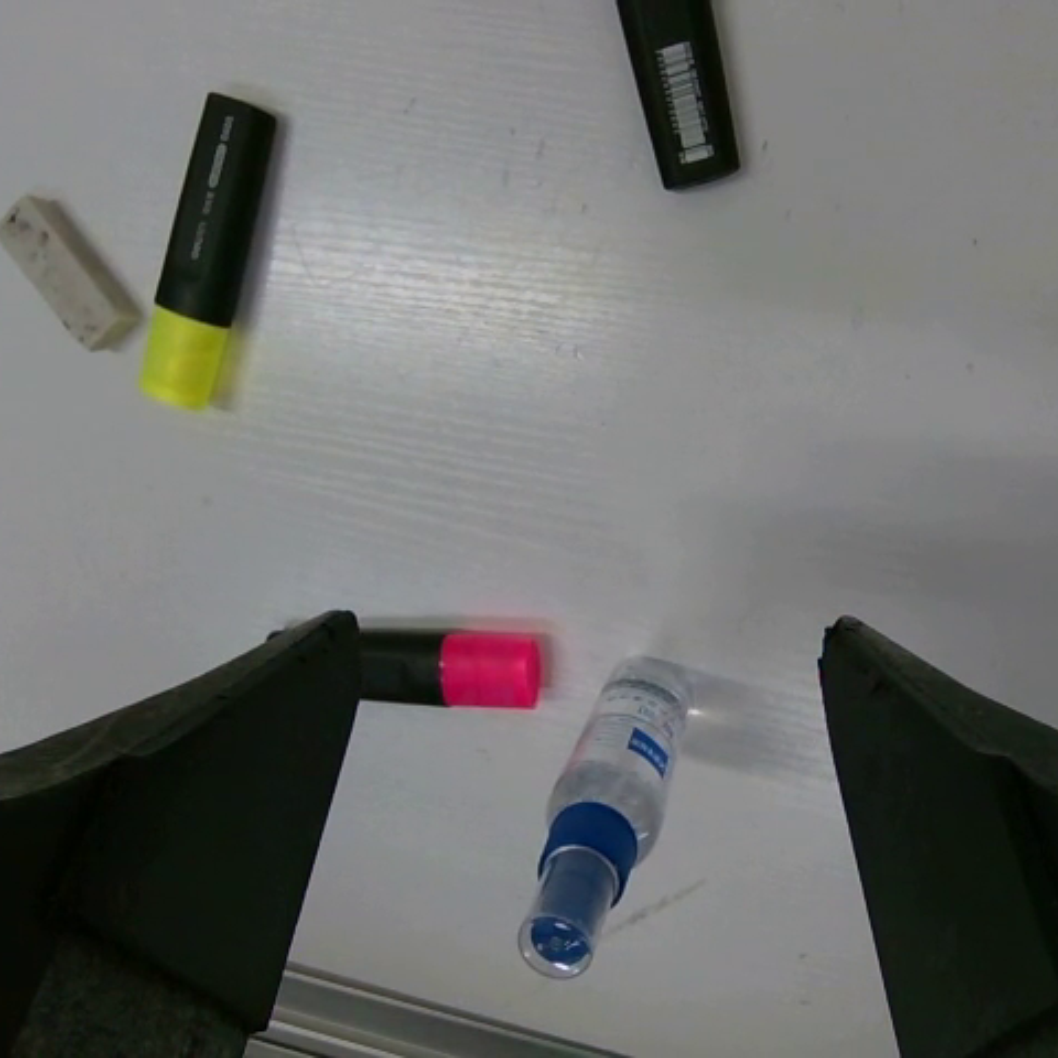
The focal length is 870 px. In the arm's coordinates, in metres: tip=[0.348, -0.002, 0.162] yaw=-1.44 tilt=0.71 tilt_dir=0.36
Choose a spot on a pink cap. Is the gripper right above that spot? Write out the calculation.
Pink cap: pixel (492, 671)
Where the gripper would land: (688, 500)
Error right in the picture ≈ -0.065 m
Error up in the picture ≈ -0.060 m
Picture right, in the arm's axes = (cos(yaw), sin(yaw)) = (cos(-1.44), sin(-1.44)) = (0.130, -0.991)
Picture up, in the arm's axes = (-sin(yaw), cos(yaw)) = (0.991, 0.130)
Move = error right × picture right + error up × picture up = -0.065 × (0.130, -0.991) + (-0.060) × (0.991, 0.130) = (-0.068, 0.057) m
Goal = tip + move = (0.348, -0.002) + (-0.068, 0.057) = (0.280, 0.055) m
Length of the move = √((-0.068)² + 0.057²) = 0.089 m
Lined up (within 0.02 m)? 0.089 ≥ 0.02, so no
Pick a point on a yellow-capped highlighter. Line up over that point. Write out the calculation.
Yellow-capped highlighter: pixel (212, 232)
Where the gripper would land: (688, 500)
Error right in the picture ≈ -0.159 m
Error up in the picture ≈ 0.088 m
Picture right, in the arm's axes = (cos(yaw), sin(yaw)) = (cos(-1.44), sin(-1.44)) = (0.130, -0.991)
Picture up, in the arm's axes = (-sin(yaw), cos(yaw)) = (0.991, 0.130)
Move = error right × picture right + error up × picture up = -0.159 × (0.130, -0.991) + 0.088 × (0.991, 0.130) = (0.067, 0.169) m
Goal = tip + move = (0.348, -0.002) + (0.067, 0.169) = (0.415, 0.167) m
Length of the move = √(0.067² + 0.169²) = 0.182 m
Lined up before moving (within 0.02 m)? 0.182 ≥ 0.02, so no
